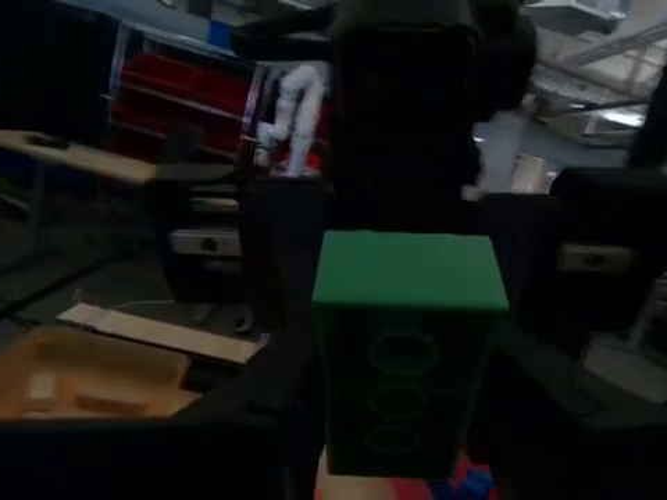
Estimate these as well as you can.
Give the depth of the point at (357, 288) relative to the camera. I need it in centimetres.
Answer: 7.6
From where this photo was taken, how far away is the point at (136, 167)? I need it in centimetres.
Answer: 281.2
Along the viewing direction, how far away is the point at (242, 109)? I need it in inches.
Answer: 134.7
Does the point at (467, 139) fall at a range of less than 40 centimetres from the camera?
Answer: yes
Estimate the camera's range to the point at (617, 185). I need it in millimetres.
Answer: 142
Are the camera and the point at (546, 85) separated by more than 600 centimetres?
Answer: no
